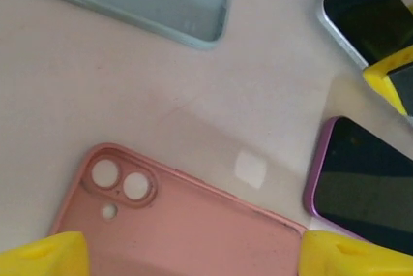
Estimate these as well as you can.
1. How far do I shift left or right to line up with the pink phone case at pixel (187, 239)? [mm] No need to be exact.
My estimate is 2 mm to the left.
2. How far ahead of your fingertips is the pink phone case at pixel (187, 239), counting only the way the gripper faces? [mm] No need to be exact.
84 mm.
